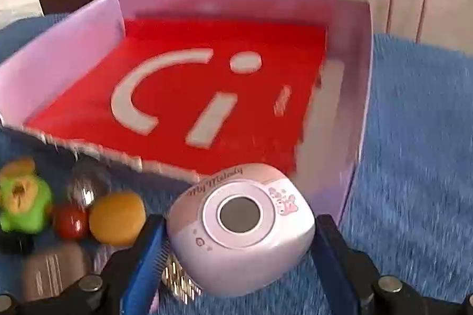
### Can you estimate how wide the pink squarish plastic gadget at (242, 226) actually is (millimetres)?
Close to 47 millimetres.

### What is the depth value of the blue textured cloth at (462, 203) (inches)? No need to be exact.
Maybe 7 inches.

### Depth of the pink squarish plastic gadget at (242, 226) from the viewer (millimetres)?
Close to 101 millimetres.

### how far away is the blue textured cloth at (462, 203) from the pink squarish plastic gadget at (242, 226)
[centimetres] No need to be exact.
Straight line: 17 centimetres.

